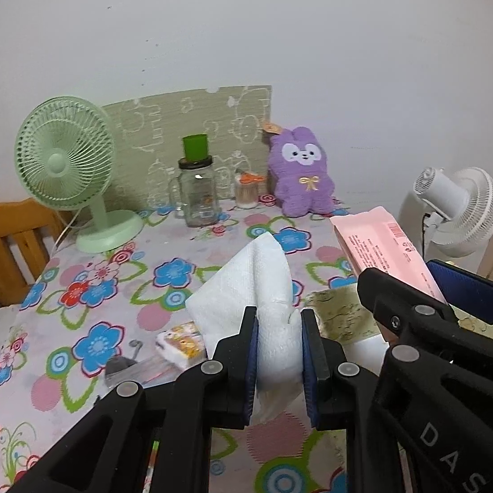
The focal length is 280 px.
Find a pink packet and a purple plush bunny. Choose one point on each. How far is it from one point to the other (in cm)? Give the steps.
Pink packet: at (371, 237), depth: about 14.6 cm
Purple plush bunny: at (297, 158), depth: about 57.8 cm
Offset across the image: about 18.2 cm
Depth offset = 57.8 - 14.6 = 43.2 cm
Total distance = sqrt(offset across the image^2 + depth offset^2) = sqrt(18.2^2 + 43.2^2) = 46.9 cm
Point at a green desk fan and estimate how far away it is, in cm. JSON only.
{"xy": [63, 142], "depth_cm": 32.3}
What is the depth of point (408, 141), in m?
0.72
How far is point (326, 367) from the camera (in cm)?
7.6
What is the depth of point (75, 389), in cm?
23.0
